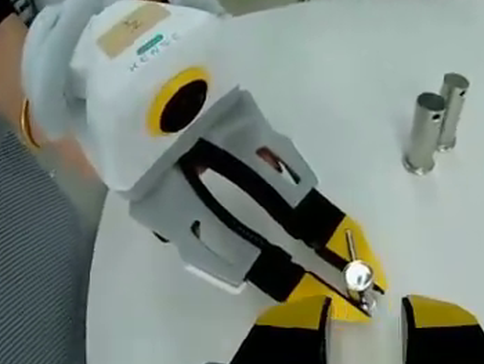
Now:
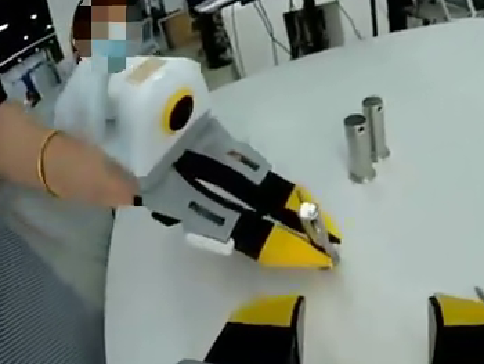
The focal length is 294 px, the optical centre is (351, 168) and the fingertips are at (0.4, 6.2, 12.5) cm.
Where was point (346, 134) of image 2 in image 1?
[415, 113]
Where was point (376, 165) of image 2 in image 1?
[437, 155]
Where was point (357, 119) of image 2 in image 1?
[434, 102]
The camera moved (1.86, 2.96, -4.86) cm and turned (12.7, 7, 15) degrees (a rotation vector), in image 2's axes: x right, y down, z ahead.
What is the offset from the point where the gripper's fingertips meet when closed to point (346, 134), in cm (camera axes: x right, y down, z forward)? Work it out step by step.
Match in image 1: (415, 113)
Lens distortion: small
Without the rotation = (415, 113) rotated by (-12.7, -7, -15) degrees = (370, 169)
Parallax in y = 169 - 134 = 35 px
Pixels from centre = 169 - 168 = 1 px
Depth = (focal length * move down - pixels from centre * move ahead) / parallax = (294 * 2.96 - 1 * (-4.86)) / 35 = (870.24 - (-4.86)) / 35 = 875.1 / 35 = 25.0 cm
Right of the camera = (x - centre x) * depth / focal length = (346 - 351) * 25.0 / 294 = -0.4 cm
Down from the camera = (y - centre y) * depth / focal length = (134 - 168) * 25.0 / 294 = -2.9 cm
From the fingertips = (right, down, depth) - fingertips = (-0.4, -2.9, 25.0) - (0.4, 6.2, 12.5) = (-0.8, -9.1, 12.5) cm
Between the fingers? no
